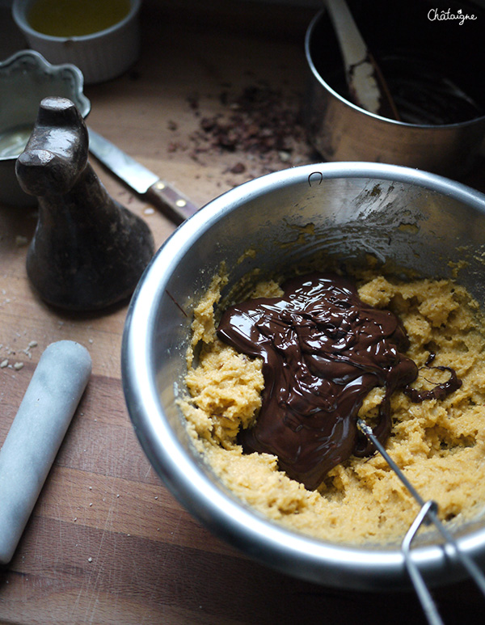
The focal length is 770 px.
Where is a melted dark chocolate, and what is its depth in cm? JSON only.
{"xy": [319, 372], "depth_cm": 48.3}
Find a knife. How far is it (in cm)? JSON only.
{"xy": [141, 179], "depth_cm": 58.8}
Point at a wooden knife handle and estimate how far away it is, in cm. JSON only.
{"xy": [170, 201], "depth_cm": 57.3}
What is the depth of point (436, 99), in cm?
61.0
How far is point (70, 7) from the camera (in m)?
0.65
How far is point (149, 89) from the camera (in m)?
0.66
